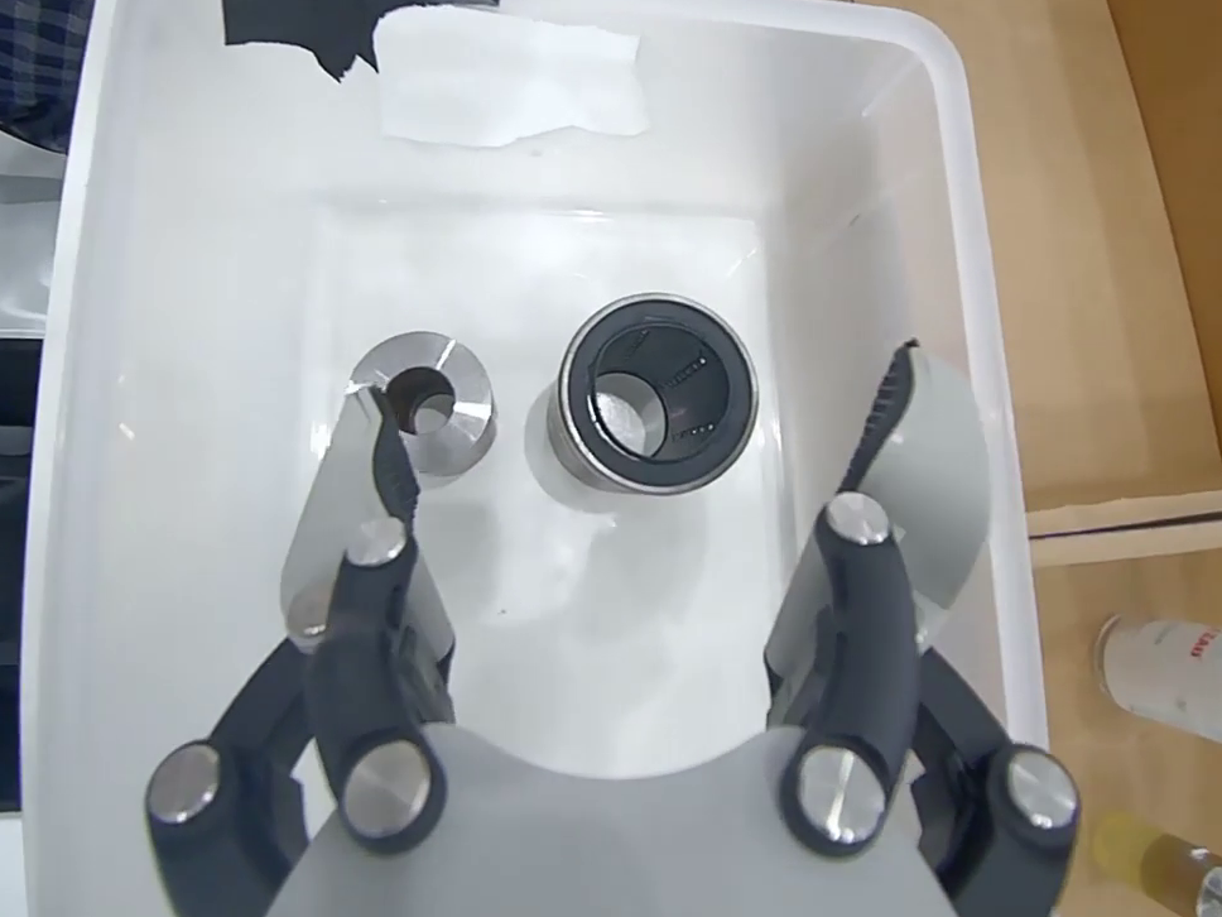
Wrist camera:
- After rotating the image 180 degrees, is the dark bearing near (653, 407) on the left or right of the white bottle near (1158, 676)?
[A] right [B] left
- A
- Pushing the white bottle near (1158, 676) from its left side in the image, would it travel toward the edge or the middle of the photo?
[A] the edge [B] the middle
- A
